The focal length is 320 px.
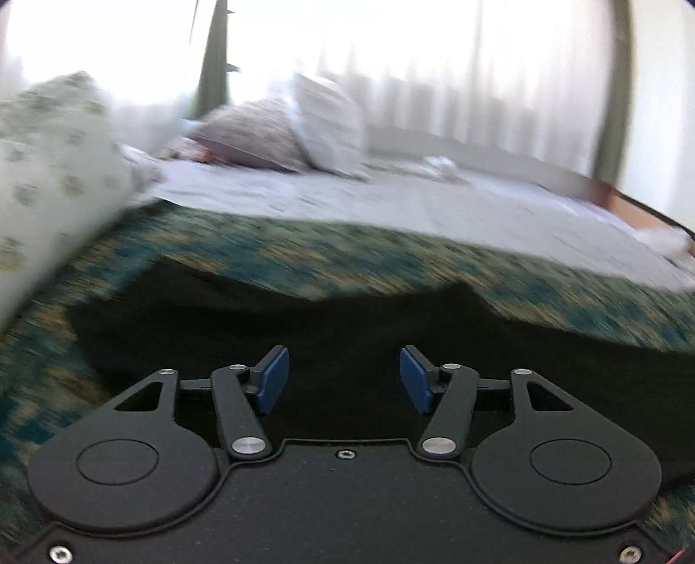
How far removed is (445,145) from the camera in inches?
57.49

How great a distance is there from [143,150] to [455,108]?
4.823 ft

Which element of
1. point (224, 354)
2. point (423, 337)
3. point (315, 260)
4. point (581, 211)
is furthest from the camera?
point (581, 211)

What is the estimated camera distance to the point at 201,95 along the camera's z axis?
1298mm

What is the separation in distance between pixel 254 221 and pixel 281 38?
1354 millimetres

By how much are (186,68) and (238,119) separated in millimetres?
844

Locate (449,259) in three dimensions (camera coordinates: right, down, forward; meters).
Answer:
(0.158, -0.020, 0.482)

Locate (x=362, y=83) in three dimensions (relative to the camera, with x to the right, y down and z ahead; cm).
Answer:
(8.0, -92.7, 139.2)

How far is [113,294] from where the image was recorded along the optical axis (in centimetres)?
25.4

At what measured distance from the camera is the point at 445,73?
51.30 inches

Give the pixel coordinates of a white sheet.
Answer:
(391,204)

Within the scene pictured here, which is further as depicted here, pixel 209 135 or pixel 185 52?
pixel 185 52

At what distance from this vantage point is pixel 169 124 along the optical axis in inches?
50.52

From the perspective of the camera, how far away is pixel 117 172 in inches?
17.66

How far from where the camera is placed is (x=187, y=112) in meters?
1.346

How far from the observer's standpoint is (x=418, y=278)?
419mm

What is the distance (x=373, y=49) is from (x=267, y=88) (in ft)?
1.857

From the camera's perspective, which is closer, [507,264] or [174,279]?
[174,279]
